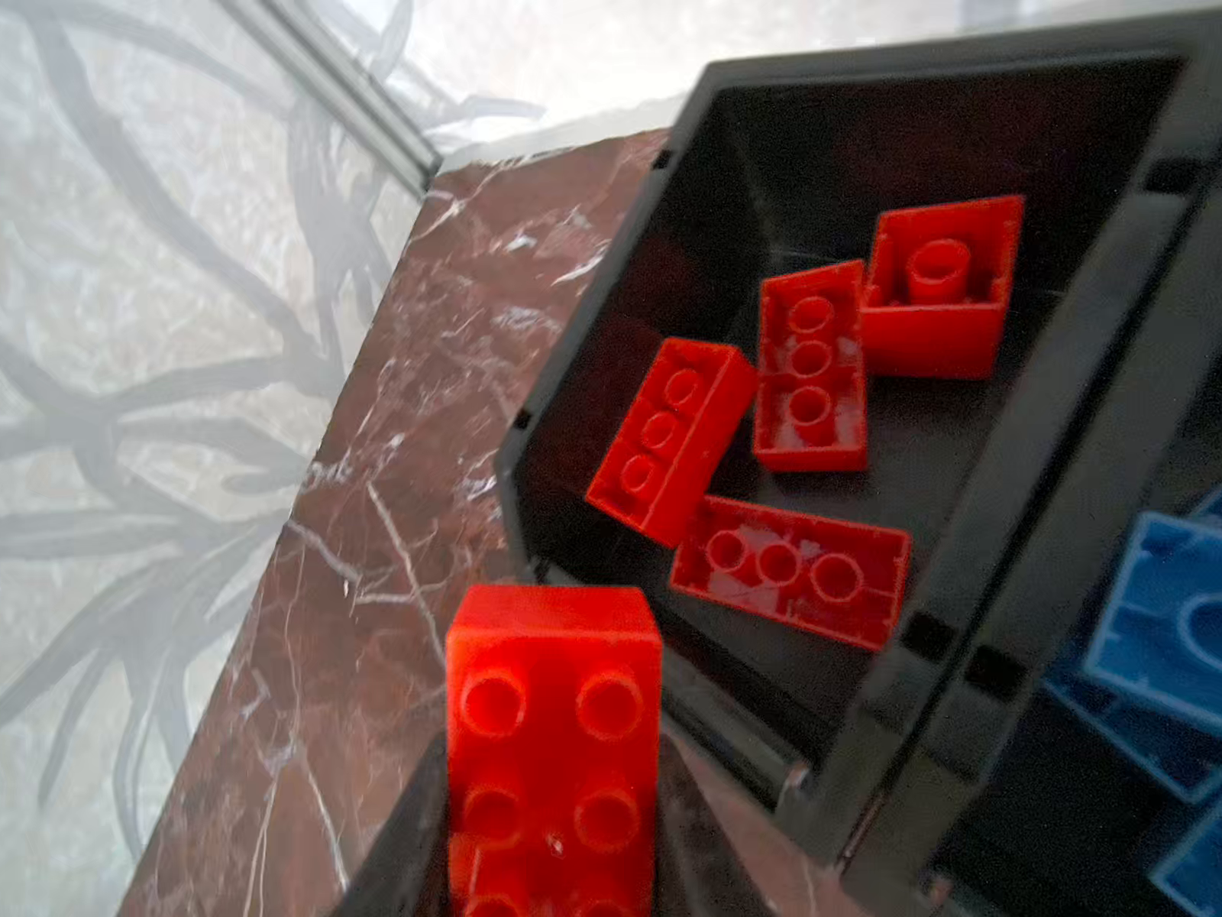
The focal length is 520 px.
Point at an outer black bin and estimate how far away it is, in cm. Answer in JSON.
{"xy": [901, 127], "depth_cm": 14.0}
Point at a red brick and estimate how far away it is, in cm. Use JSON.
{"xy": [550, 715], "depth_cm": 7.5}
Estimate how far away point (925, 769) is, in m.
0.090
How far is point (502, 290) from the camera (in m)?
0.319
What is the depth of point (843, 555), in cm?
15.0
